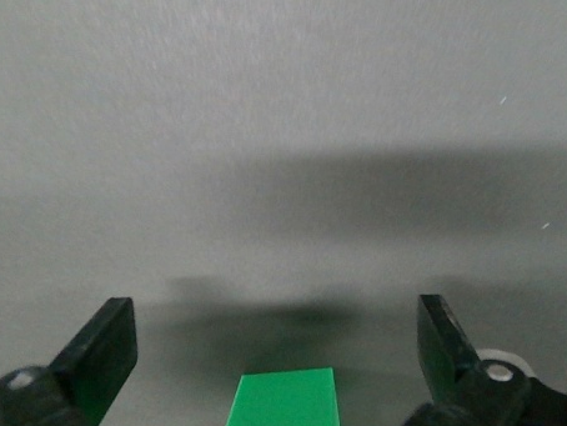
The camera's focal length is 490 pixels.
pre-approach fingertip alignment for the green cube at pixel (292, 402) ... 5 mm to the right, 26 mm down
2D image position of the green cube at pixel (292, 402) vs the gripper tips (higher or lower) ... lower
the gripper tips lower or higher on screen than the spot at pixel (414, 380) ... higher
